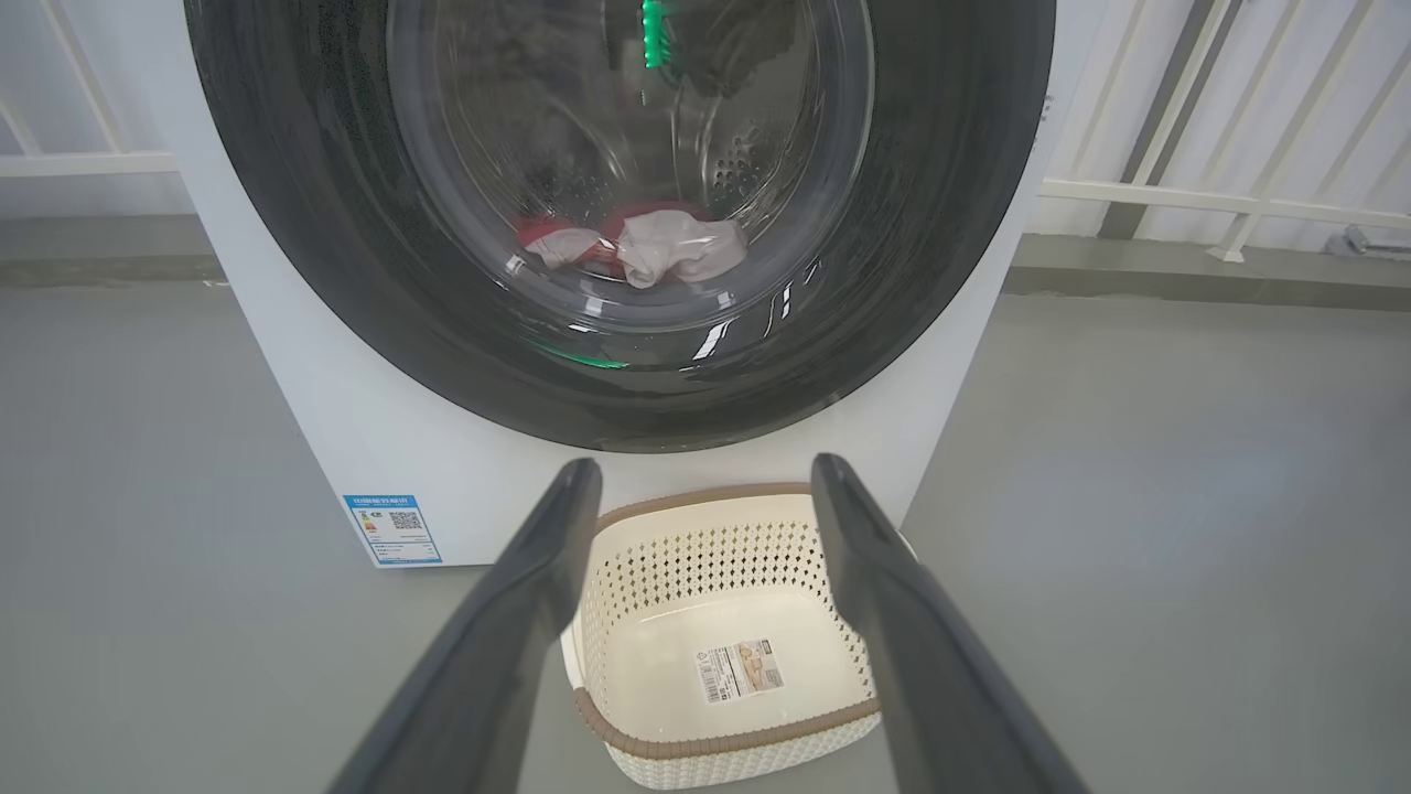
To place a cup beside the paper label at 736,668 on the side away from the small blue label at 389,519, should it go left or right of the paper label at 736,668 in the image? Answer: right
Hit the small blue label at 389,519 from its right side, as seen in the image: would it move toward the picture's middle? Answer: no
